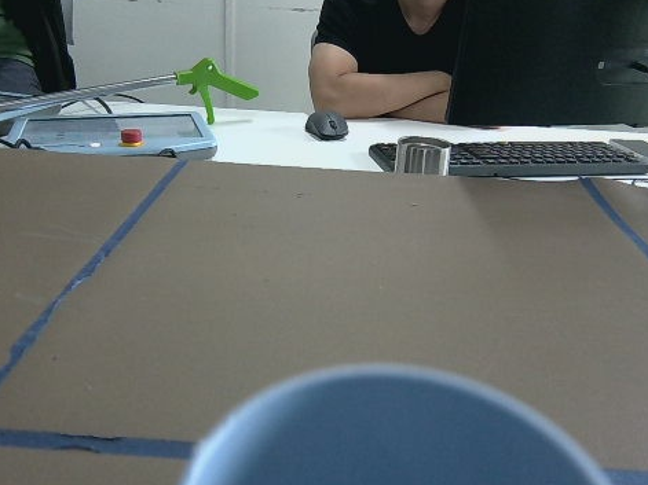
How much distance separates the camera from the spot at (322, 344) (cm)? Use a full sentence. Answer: Along the camera's viewing axis, the spot at (322, 344) is 35.0 cm out.
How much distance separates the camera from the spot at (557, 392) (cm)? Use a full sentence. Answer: Along the camera's viewing axis, the spot at (557, 392) is 32.2 cm out.
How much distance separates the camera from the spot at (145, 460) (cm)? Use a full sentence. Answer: Along the camera's viewing axis, the spot at (145, 460) is 26.5 cm out.
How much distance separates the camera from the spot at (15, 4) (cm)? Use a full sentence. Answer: Along the camera's viewing axis, the spot at (15, 4) is 153.0 cm out.
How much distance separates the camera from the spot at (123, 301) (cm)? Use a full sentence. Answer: Along the camera's viewing axis, the spot at (123, 301) is 38.1 cm out.
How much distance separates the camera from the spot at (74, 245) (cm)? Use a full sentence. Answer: Along the camera's viewing axis, the spot at (74, 245) is 45.0 cm out.
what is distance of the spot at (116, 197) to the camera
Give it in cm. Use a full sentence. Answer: From the viewpoint of this photo, the spot at (116, 197) is 53.8 cm away.
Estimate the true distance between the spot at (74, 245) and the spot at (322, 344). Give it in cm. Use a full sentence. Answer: The estimated distance from the spot at (322, 344) to the spot at (74, 245) is 20.8 cm.
